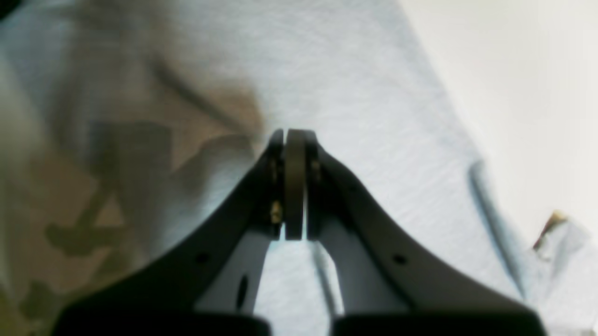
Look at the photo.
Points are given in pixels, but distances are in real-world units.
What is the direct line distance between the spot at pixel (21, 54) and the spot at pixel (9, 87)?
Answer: Close to 22 millimeters.
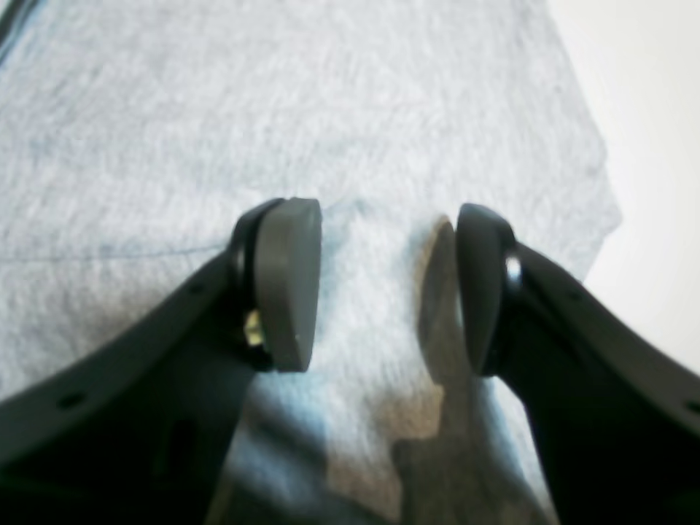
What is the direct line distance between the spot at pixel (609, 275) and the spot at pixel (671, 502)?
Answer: Close to 95 millimeters.
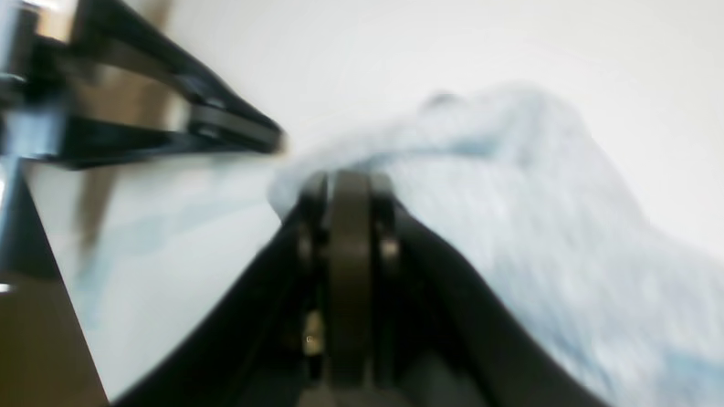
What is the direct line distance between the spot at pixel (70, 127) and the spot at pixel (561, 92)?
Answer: Close to 242 millimeters.
